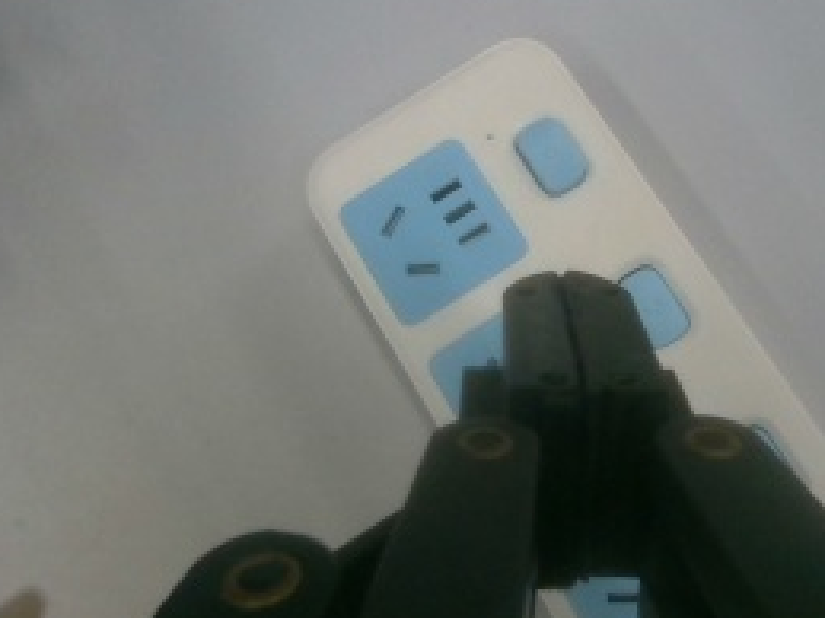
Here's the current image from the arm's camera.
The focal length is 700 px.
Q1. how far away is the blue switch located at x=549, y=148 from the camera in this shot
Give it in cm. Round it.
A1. Its depth is about 16 centimetres.

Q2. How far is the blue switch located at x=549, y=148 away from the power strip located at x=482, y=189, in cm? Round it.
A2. Looks like 2 centimetres.

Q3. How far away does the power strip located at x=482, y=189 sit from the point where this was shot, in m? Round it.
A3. 0.16 metres, roughly.

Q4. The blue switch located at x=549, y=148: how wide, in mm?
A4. Close to 13 millimetres.

